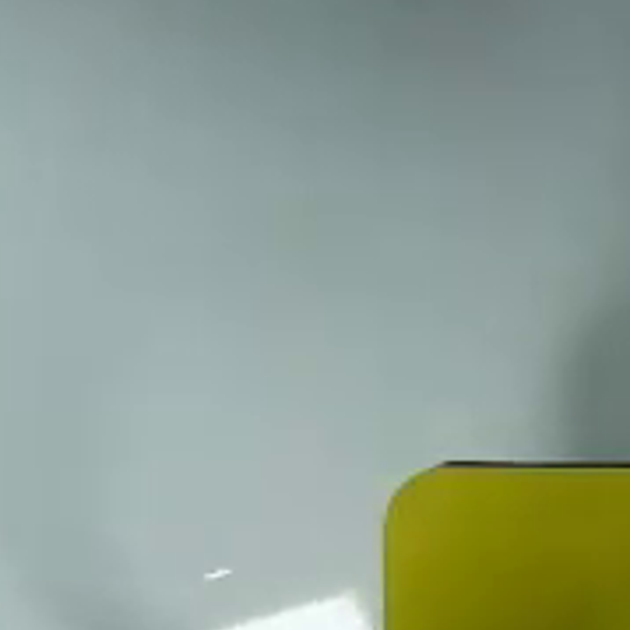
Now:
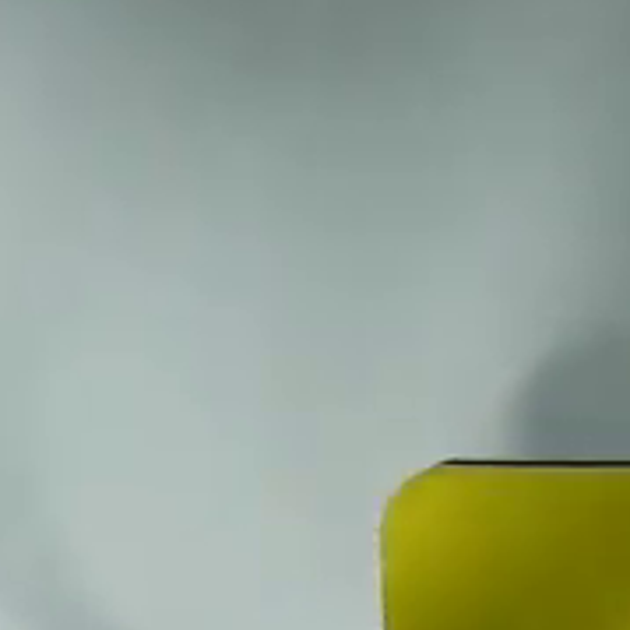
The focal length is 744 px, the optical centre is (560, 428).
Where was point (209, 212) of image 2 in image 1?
out of view
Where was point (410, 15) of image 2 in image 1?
[126, 327]
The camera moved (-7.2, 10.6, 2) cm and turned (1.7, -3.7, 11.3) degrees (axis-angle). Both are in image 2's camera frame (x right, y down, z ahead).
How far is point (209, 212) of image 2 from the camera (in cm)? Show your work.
Match in image 1: out of view, so can't triangulate
Depth: about 16.8 cm
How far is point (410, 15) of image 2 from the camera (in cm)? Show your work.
Match in image 1: (126, 327)
Lens distortion: too large to triangulate
Depth: about 16.6 cm
